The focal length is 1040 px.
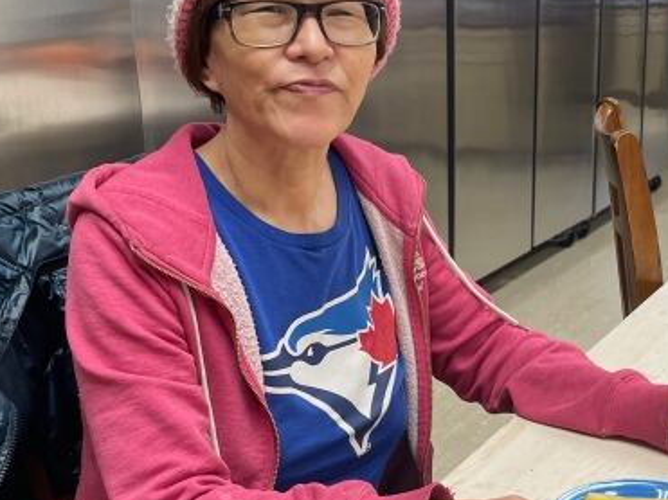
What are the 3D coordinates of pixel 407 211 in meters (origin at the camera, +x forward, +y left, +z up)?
(1.26, -0.09, 0.05)

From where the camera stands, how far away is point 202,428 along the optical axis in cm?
95

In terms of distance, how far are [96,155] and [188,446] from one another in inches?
59.3

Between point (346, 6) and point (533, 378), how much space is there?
1.53 ft

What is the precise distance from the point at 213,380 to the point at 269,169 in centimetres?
26

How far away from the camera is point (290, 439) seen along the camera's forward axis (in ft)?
3.63

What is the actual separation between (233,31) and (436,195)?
2558 millimetres

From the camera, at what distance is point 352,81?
3.77ft

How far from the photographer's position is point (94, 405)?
950mm

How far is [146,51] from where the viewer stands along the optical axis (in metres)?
2.40

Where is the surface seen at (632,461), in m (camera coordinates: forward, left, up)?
(1.02, -0.30, -0.21)

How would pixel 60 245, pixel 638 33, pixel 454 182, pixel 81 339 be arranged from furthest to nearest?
pixel 638 33 → pixel 454 182 → pixel 60 245 → pixel 81 339

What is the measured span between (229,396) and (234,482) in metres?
0.09

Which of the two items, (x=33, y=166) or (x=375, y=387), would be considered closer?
(x=375, y=387)

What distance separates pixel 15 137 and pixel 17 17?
0.23 meters

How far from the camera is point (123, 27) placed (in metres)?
2.33

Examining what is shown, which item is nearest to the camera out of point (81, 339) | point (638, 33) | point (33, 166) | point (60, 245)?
point (81, 339)

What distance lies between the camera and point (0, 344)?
3.42 feet

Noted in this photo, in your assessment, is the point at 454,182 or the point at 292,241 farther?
the point at 454,182

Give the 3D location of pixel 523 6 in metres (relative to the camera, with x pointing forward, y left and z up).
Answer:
(3.98, -0.73, 0.94)

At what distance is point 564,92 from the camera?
14.6ft

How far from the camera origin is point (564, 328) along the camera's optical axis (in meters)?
3.63

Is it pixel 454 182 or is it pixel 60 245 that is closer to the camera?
pixel 60 245
